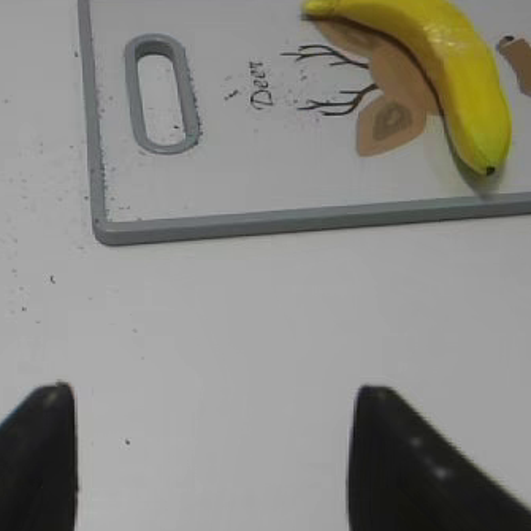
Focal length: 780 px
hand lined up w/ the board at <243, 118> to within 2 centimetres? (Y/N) N
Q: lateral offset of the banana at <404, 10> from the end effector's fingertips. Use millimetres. 125 millimetres to the right
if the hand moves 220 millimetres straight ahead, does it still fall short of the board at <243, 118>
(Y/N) Y
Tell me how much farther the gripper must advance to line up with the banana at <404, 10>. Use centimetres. 41.2 centimetres
